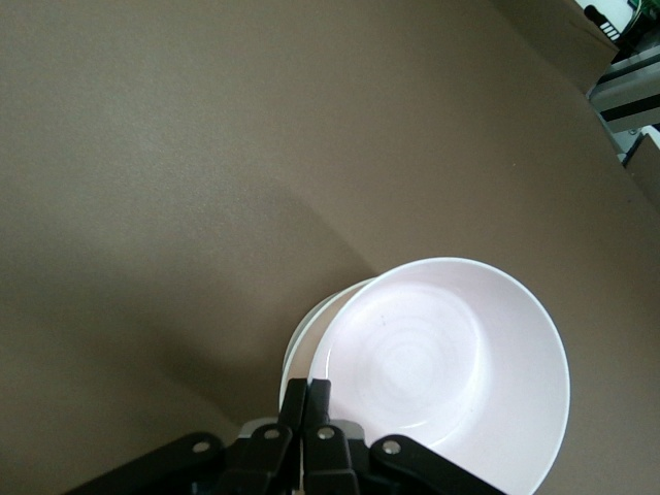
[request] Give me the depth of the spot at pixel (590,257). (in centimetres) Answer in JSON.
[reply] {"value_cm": 30.7}
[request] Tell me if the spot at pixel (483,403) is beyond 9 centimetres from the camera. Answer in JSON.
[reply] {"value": true}
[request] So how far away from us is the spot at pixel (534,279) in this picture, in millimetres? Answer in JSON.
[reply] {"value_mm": 290}
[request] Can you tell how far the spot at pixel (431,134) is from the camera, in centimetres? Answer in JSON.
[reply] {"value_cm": 25.7}
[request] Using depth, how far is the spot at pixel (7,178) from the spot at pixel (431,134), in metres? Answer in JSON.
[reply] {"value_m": 0.230}
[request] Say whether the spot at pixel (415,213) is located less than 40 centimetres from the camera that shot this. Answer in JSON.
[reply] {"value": true}
